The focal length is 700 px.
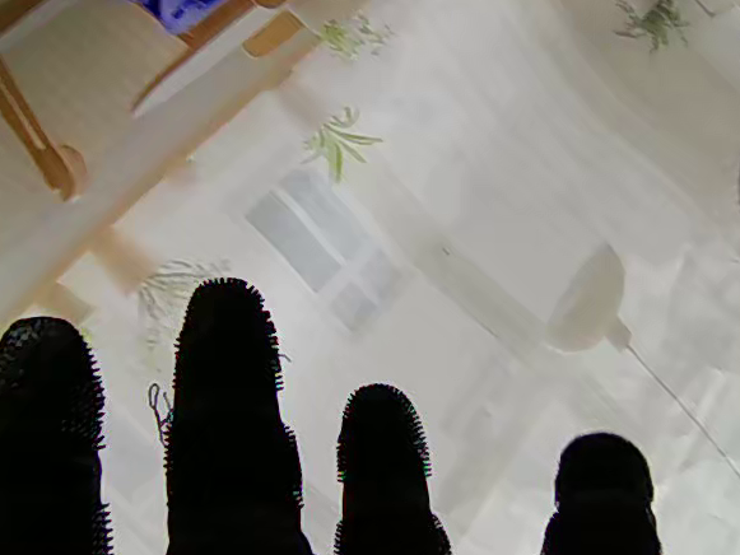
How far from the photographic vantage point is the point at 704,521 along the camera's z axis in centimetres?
73.8

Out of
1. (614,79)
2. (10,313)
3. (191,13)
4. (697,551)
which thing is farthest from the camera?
(614,79)

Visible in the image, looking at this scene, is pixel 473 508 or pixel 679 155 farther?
pixel 679 155

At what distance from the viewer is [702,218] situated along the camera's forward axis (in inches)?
32.04

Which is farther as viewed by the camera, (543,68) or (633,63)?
(633,63)

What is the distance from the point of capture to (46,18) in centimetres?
59.9

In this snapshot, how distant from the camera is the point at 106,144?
23.16 inches

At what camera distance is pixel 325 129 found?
0.643 metres

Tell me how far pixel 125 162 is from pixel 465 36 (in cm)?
37.5

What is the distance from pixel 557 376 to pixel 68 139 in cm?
50.0

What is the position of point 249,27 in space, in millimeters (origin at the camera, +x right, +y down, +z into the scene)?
(-110, -230, 631)

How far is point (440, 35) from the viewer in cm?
71.5

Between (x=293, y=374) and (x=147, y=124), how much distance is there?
24.8 centimetres

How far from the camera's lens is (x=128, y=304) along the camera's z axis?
572 millimetres

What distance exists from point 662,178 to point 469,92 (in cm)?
27.0

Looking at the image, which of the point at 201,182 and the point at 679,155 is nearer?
the point at 201,182

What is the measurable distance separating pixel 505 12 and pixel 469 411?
1.450 ft

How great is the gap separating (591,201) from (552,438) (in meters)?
0.263

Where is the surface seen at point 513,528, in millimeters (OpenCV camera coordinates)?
(134, 232, 654)

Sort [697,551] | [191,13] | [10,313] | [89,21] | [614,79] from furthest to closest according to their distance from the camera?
[614,79], [697,551], [89,21], [10,313], [191,13]

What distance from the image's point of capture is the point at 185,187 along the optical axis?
59.4 cm

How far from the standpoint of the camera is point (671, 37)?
886mm

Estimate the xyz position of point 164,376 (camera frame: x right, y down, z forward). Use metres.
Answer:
(-0.162, 0.077, 0.567)
